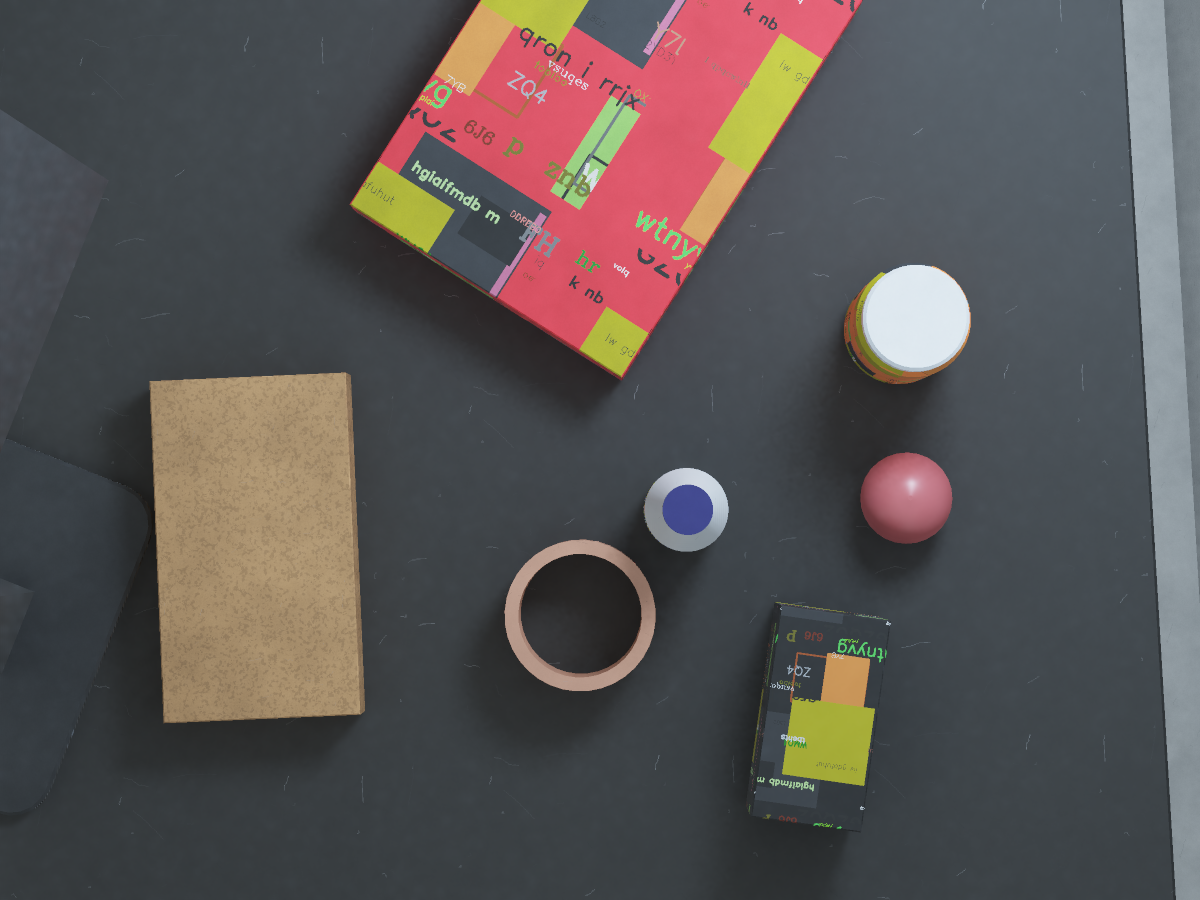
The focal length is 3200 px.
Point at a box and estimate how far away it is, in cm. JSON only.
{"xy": [817, 717], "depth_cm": 193.6}
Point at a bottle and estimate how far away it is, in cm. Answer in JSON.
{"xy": [686, 509], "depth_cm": 189.5}
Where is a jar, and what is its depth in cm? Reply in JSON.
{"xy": [907, 323], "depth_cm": 189.0}
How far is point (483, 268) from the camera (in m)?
1.967
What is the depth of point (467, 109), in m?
1.969
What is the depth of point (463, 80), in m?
1.970
